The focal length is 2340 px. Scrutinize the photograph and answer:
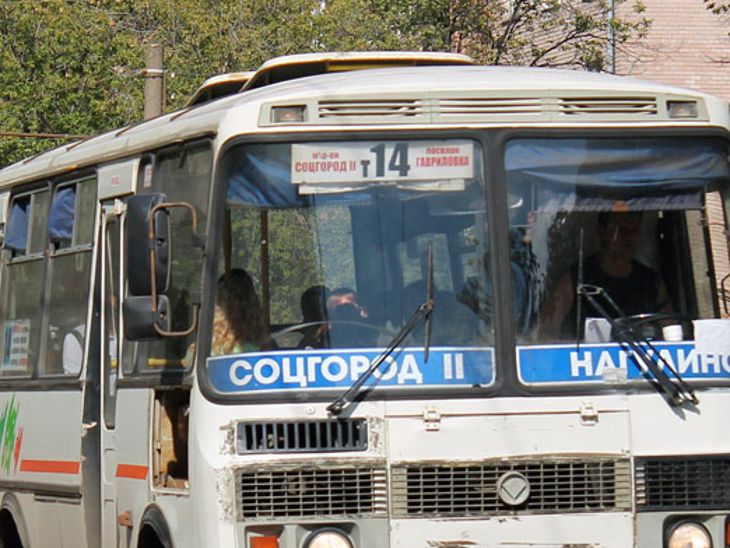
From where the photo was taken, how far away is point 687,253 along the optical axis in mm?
9796

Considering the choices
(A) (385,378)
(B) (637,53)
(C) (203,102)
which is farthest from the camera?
(B) (637,53)

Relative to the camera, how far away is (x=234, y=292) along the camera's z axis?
9566 mm

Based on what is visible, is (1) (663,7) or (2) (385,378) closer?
(2) (385,378)

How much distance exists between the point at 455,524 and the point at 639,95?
2039 mm

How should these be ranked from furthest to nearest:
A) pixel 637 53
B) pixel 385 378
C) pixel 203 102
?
pixel 637 53 → pixel 203 102 → pixel 385 378

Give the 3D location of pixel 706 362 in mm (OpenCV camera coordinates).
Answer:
(1411, 367, 9654)

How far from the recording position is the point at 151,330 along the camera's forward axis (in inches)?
378

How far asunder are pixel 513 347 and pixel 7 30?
1609 inches

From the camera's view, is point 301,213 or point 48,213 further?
point 48,213

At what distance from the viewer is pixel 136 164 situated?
10843 mm

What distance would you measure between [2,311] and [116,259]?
2.36 metres

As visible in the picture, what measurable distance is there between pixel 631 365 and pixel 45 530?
385cm

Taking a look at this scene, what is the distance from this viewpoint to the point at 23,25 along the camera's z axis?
1932 inches

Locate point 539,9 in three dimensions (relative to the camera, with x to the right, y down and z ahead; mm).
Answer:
(3177, -4836, 42737)

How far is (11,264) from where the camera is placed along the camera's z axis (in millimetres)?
13040

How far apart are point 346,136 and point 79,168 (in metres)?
2.55

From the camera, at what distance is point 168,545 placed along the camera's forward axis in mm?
9789

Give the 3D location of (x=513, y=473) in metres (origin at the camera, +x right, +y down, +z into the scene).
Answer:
(0.59, 0.79, 9.32)

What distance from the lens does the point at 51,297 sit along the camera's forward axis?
12.1 metres

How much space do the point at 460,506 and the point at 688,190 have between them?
1.73 meters

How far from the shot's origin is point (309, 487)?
30.3 ft
